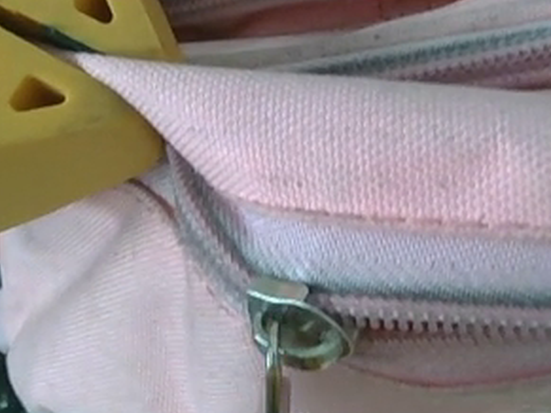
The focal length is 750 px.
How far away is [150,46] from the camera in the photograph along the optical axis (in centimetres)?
10.0

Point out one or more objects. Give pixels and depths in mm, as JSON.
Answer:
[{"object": "metal zipper slider", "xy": [300, 326], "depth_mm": 91}]

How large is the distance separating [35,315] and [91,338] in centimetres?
1.7

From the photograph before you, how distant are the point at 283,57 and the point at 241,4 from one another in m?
0.021

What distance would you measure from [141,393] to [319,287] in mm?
48

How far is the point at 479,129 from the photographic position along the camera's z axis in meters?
0.079

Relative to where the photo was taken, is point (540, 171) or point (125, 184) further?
point (125, 184)

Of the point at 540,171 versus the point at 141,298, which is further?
the point at 141,298

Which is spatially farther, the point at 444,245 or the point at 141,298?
the point at 141,298

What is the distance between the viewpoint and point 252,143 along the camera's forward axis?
0.289 ft

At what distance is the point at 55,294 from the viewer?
0.427ft

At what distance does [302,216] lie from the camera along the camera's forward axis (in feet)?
0.287

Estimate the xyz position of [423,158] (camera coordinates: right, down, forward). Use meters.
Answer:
(0.016, -0.005, 0.080)

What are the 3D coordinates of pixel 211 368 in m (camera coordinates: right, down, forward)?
(-0.010, 0.024, 0.111)

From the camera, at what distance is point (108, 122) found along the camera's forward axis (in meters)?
0.097

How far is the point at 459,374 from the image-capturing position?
0.099 meters

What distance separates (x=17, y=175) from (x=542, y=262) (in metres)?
0.067

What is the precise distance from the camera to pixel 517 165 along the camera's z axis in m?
0.077
